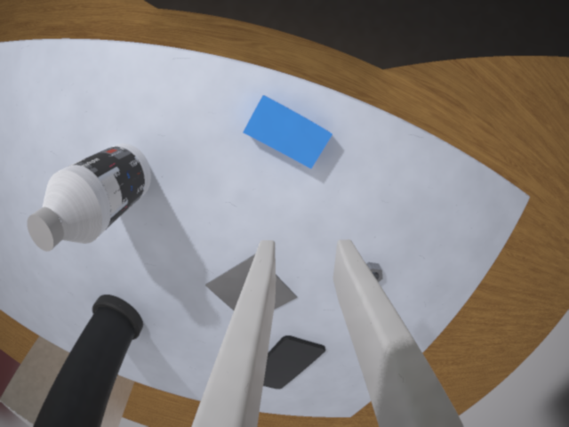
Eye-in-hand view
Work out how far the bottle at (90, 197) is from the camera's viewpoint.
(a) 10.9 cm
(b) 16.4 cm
(b)
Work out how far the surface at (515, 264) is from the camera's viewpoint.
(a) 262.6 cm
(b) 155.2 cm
(b)
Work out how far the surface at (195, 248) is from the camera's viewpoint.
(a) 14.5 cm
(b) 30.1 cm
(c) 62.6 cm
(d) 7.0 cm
(b)
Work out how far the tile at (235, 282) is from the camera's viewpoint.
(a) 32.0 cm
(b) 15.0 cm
(a)
